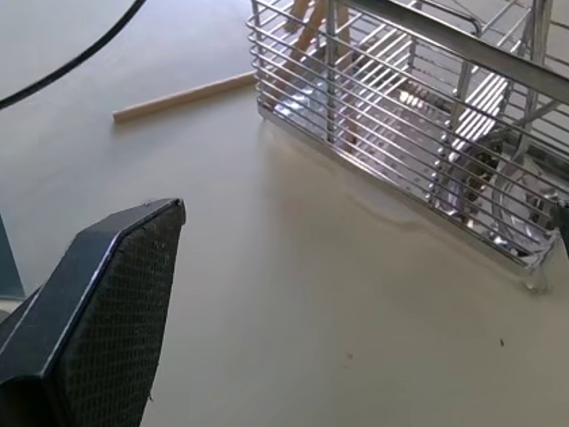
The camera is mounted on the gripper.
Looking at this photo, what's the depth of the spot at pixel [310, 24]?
Maybe 30.3 cm.
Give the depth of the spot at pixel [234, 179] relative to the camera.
That's 35.3 cm.
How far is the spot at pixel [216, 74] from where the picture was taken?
Somewhere near 41.3 cm.
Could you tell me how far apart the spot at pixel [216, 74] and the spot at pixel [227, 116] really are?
~4.8 cm
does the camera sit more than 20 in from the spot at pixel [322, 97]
No.
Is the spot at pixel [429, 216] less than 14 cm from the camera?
No.
